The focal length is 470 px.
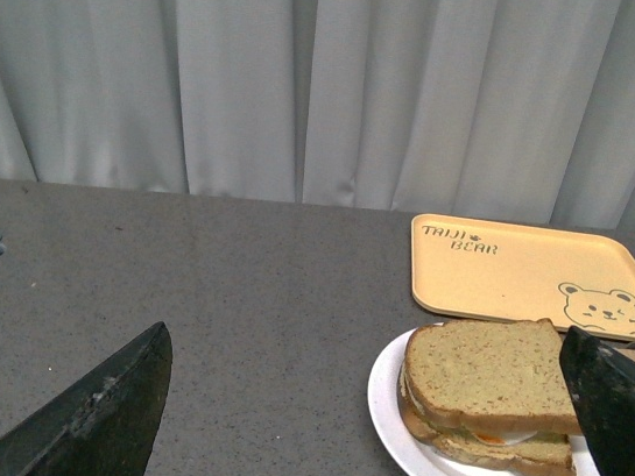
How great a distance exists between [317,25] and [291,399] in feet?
1.520

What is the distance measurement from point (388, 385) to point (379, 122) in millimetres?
402

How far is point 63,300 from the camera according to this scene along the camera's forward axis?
529 mm

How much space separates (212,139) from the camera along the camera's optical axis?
717 millimetres

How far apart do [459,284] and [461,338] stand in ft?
0.624

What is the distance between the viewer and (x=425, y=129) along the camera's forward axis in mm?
668

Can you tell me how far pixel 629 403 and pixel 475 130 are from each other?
2.130ft

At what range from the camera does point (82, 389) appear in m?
0.075

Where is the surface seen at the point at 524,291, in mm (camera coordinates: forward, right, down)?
(587, 264, 68)

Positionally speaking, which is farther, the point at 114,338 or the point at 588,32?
the point at 588,32

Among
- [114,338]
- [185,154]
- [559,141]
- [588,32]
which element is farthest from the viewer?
[185,154]

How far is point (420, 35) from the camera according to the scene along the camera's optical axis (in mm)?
619

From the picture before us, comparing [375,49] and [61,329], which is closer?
[61,329]

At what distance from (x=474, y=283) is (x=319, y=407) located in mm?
284

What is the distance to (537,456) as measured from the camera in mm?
349

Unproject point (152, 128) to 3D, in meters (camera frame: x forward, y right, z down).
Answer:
(0.724, -0.255, -0.169)

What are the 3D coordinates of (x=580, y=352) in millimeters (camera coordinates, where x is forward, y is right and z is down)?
(91, 53, 23)

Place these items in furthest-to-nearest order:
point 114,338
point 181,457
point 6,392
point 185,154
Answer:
point 185,154, point 114,338, point 6,392, point 181,457

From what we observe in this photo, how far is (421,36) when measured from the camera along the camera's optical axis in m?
0.619

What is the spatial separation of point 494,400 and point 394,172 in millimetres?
437

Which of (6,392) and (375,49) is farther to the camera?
(375,49)

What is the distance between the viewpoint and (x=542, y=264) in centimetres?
64.6

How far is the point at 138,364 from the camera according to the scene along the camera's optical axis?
82 millimetres
